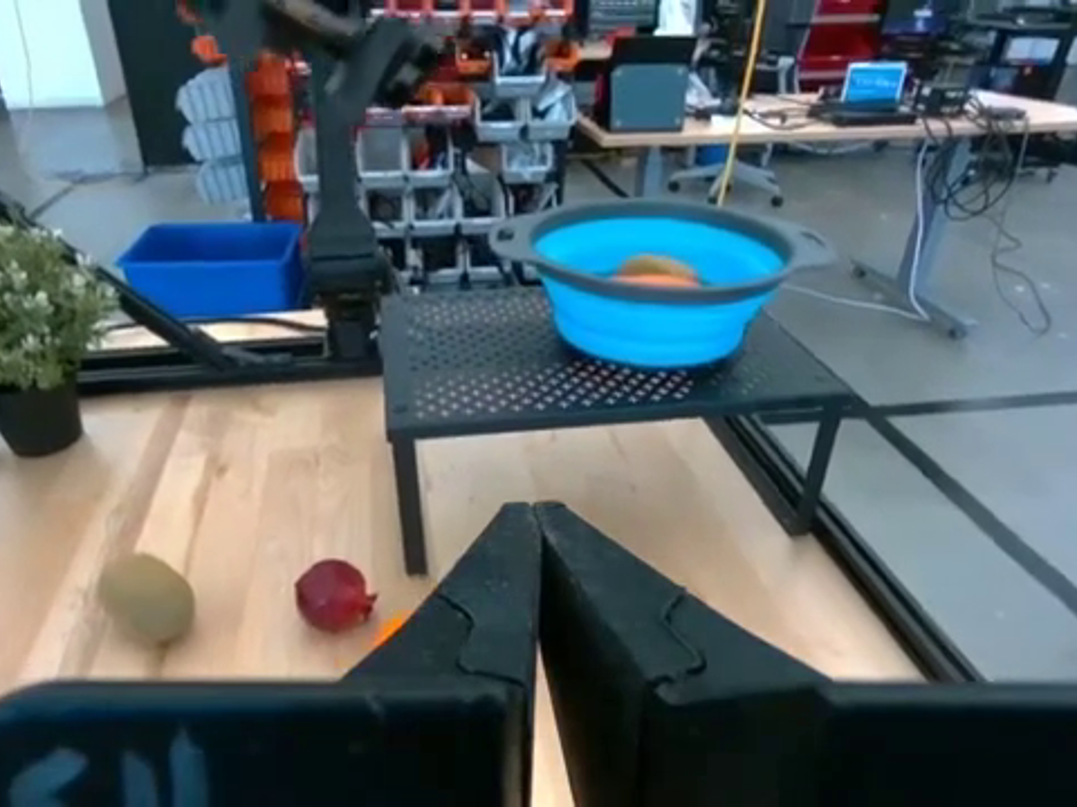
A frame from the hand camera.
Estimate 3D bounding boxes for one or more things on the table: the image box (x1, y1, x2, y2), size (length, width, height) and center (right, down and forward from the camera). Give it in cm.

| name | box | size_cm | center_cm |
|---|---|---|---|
| brown potato | [96, 554, 195, 646] | [6.0, 3.6, 4.7] | [-26.2, 13.7, 45.9] |

